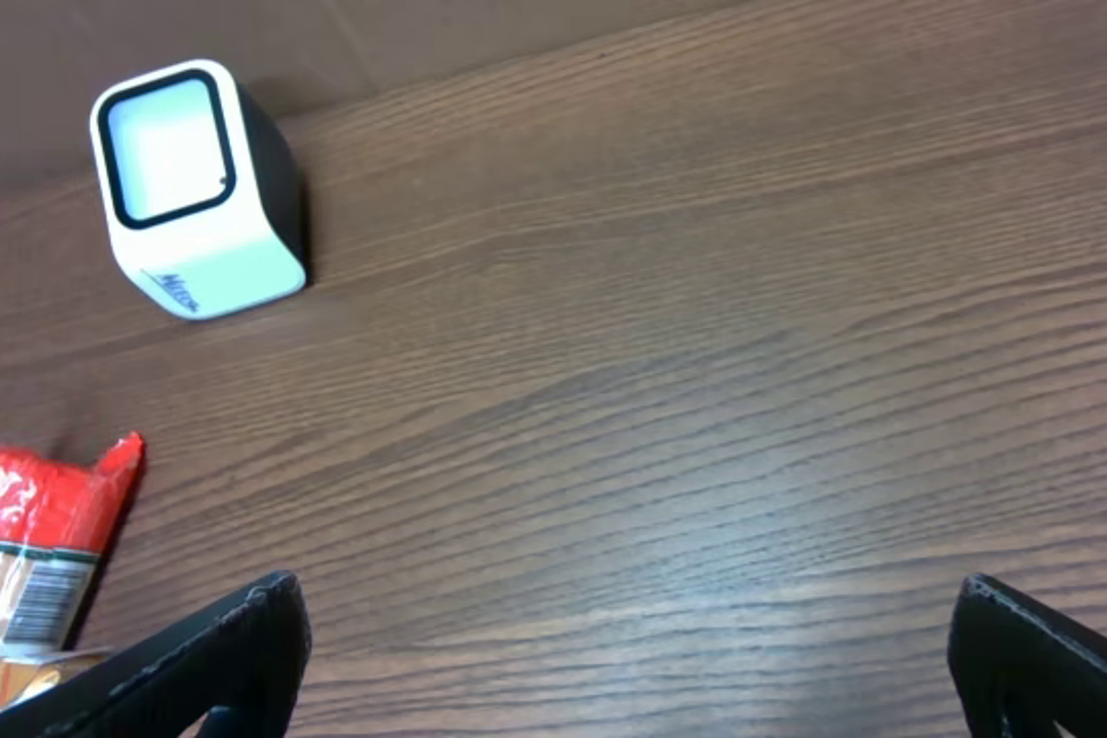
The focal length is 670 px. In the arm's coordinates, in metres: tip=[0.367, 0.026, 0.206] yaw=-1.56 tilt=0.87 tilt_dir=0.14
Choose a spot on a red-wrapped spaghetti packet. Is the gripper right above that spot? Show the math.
Red-wrapped spaghetti packet: at (46, 501)
Spot straight below the gripper: (699, 651)
Offset right in the picture ≈ -0.325 m
Offset up in the picture ≈ 0.067 m
Picture right, in the arm's axes = (cos(yaw), sin(yaw)) = (cos(-1.56), sin(-1.56)) = (0.011, -1.000)
Picture up, in the arm's axes = (-sin(yaw), cos(yaw)) = (1.000, 0.011)
Move = offset right × picture right + offset up × picture up = -0.325 × (0.011, -1.000) + 0.067 × (1.000, 0.011) = (0.063, 0.326) m
Goal = tip + move = (0.367, 0.026) + (0.063, 0.326) = (0.430, 0.352) m
Distance to move = √(0.063² + 0.326²) = 0.332 m
Lined up (within 0.02 m)? 0.332 ≥ 0.02, so no
